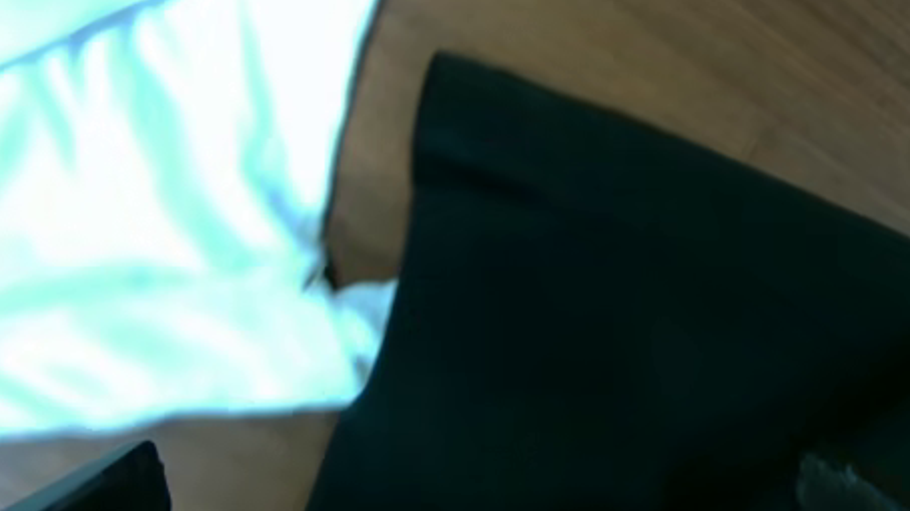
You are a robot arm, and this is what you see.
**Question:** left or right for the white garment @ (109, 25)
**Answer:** left

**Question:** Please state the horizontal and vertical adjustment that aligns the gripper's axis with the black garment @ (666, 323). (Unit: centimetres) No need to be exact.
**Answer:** right 7 centimetres and down 6 centimetres

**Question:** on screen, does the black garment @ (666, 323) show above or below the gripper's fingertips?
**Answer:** above

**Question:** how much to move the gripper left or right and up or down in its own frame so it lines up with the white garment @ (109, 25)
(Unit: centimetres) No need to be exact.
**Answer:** left 11 centimetres and up 5 centimetres

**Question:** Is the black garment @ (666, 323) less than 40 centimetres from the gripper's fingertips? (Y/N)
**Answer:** Y

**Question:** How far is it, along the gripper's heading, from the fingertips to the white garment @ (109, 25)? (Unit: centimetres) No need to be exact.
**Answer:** about 12 centimetres

